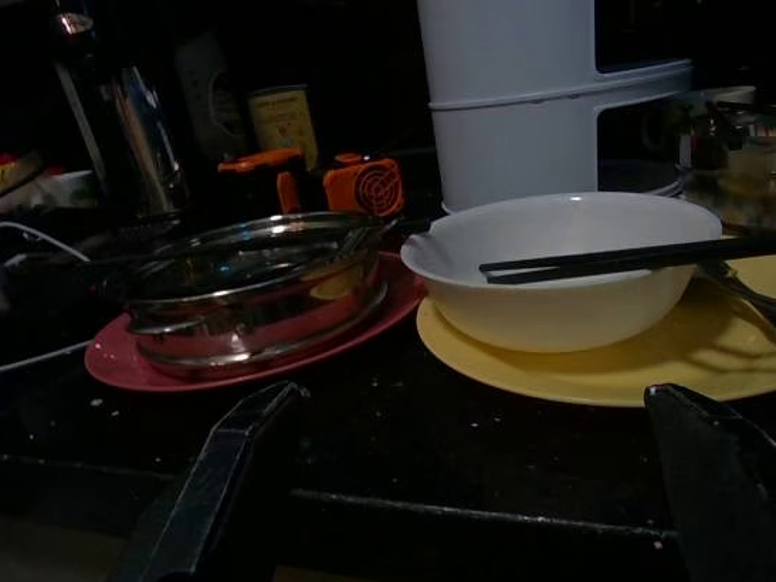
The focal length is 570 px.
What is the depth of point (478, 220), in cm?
36.0
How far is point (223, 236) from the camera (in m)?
0.418
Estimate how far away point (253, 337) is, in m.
0.291
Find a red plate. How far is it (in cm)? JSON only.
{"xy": [115, 362], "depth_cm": 32.7}
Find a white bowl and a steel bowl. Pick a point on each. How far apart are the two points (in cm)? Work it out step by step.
White bowl: pixel (582, 313), depth ~ 24.0 cm
Steel bowl: pixel (213, 315), depth ~ 28.6 cm
Offset in the image plane ~ 17.4 cm
Depth offset = 28.6 - 24.0 = 4.6 cm
Total distance = sqrt(offset in the image plane**2 + depth offset**2) = sqrt(17.4**2 + 4.6**2) = 18.0 cm
